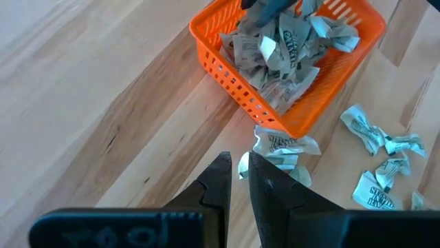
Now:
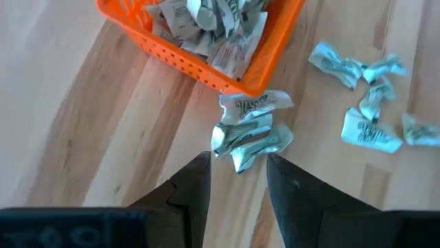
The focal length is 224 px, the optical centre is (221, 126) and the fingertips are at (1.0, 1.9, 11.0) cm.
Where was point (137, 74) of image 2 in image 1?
[192, 85]
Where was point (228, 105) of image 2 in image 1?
[262, 137]
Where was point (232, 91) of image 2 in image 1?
[272, 126]
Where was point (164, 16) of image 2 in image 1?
[233, 46]
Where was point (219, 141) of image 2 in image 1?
[246, 166]
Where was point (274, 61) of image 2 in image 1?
[319, 112]
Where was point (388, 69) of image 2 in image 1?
[409, 146]
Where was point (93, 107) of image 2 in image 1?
[147, 102]
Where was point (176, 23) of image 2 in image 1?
[241, 54]
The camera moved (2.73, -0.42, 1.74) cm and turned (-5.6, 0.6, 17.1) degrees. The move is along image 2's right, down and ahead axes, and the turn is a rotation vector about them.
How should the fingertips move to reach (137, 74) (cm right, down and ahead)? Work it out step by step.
Same point in image 1: (192, 85)
Lens distortion: small
With the camera's turn undone = (192, 85) rotated by (5.6, -0.6, -17.1) degrees = (175, 73)
Parallax in x = 175 - 137 = 38 px
Pixels from centre = 175 - 221 = -46 px
Depth = (focal length · move right - pixels from centre · move ahead) / parallax = (224 · 2.73 - (-46) · 1.74) / 38 = (611.52 - (-80.04)) / 38 = 691.56 / 38 = 18.2 cm
Right of the camera = (x - centre x) · depth / focal length = (137 - 221) · 18.2 / 224 = -6.8 cm
Down from the camera = (y - centre y) · depth / focal length = (74 - 126) · 18.2 / 224 = -4.2 cm
From the fingertips = (right, down, depth) - fingertips = (-6.8, -4.2, 18.2) - (1.0, 1.9, 11.0) = (-7.8, -6.1, 7.2) cm
Is that point where the fingertips would close? no
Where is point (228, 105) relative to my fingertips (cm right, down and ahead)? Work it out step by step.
Same point in image 1: (262, 137)
Lens distortion: small
With the camera's turn undone = (262, 137) rotated by (5.6, -0.6, -17.1) degrees = (258, 103)
Parallax in x = 258 - 228 = 30 px
Pixels from centre = 258 - 221 = 37 px
Depth = (focal length · move right - pixels from centre · move ahead) / parallax = (224 · 2.73 - 37 · 1.74) / 30 = (611.52 - 64.38) / 30 = 547.14 / 30 = 18.2 cm
Right of the camera = (x - centre x) · depth / focal length = (228 - 221) · 18.2 / 224 = 0.6 cm
Down from the camera = (y - centre y) · depth / focal length = (105 - 126) · 18.2 / 224 = -1.7 cm
From the fingertips = (right, down, depth) - fingertips = (0.6, -1.7, 18.2) - (1.0, 1.9, 11.0) = (-0.4, -3.6, 7.2) cm
Is that point where the fingertips would close? no
